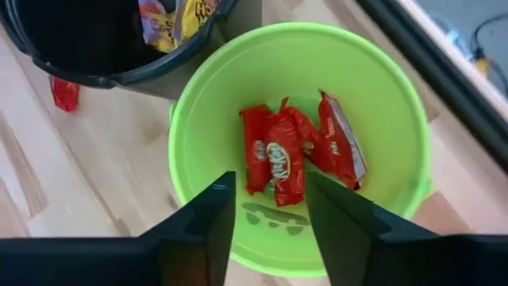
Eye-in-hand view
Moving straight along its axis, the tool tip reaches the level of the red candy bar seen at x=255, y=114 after 14 cm.
